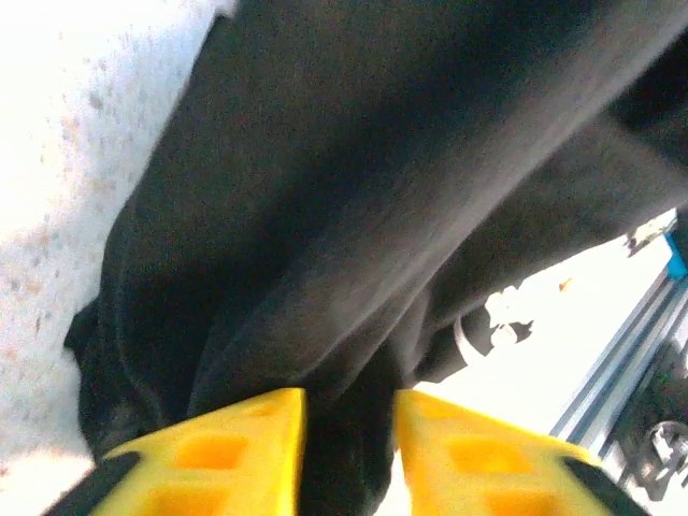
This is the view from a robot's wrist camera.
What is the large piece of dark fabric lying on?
a white speckled surface
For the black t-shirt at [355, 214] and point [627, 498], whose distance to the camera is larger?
the black t-shirt at [355, 214]
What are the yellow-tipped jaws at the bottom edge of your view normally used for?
gripping objects
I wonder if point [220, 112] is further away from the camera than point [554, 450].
yes
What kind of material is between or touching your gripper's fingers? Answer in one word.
fabric
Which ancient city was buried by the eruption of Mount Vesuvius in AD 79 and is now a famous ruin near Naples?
Pompeii
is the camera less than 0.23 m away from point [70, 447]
yes
